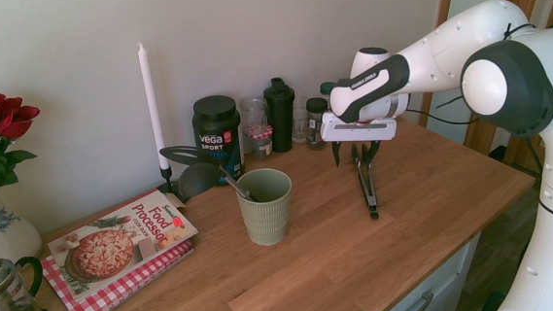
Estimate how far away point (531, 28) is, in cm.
50.6
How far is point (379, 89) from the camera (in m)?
0.70
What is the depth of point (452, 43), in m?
0.56
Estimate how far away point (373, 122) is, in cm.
99.3
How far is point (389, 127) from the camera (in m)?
1.01
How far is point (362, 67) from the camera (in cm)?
88.6
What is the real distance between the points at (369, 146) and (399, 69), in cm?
43.1
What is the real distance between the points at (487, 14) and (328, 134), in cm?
53.6
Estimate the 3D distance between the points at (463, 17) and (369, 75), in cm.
20.1
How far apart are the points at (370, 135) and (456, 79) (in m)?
0.43
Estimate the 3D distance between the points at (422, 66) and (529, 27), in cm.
16.1
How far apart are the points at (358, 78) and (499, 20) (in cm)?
28.6
